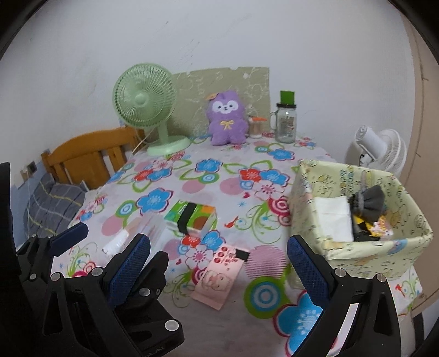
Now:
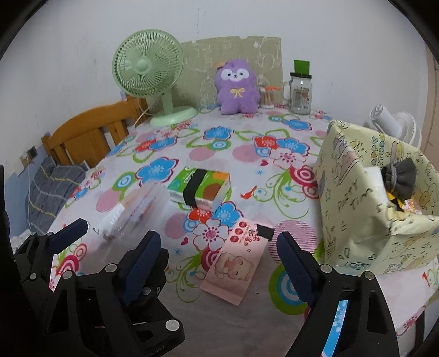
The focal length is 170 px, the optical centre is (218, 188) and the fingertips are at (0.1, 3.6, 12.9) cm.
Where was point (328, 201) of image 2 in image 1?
[294, 230]
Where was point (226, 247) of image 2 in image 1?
[210, 266]
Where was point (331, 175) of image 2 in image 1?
[296, 209]
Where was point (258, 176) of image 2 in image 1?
[240, 208]
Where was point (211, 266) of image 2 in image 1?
[199, 280]
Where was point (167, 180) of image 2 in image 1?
[164, 210]
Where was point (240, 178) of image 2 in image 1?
[224, 210]
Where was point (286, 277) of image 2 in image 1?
[258, 289]
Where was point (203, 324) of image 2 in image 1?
[192, 324]
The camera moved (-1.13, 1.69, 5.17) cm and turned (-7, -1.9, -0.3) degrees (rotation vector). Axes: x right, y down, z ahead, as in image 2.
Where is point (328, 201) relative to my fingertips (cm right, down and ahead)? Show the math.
In image 1: (294, 230)
Lens distortion: too large to triangulate
Estimated depth ~ 15.2 cm
Right of the camera ~ 11.8 cm
Down from the camera ~ 1.5 cm
From the fingertips = (right, down, depth) - fingertips = (11.8, 1.5, 15.2) - (0.1, 3.6, 12.9) = (11.7, -2.1, 2.3) cm
Would closing now pinch that exact spot? no
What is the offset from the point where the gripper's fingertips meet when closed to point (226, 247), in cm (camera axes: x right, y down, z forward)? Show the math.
In image 1: (210, 266)
Lens distortion: too large to triangulate
Estimated depth ~ 16.2 cm
Right of the camera ~ 0.8 cm
Down from the camera ~ 5.9 cm
From the fingertips = (right, down, depth) - fingertips = (0.8, 5.9, 16.2) - (0.1, 3.6, 12.9) = (0.7, 2.3, 3.3) cm
Would closing now pinch that exact spot? no
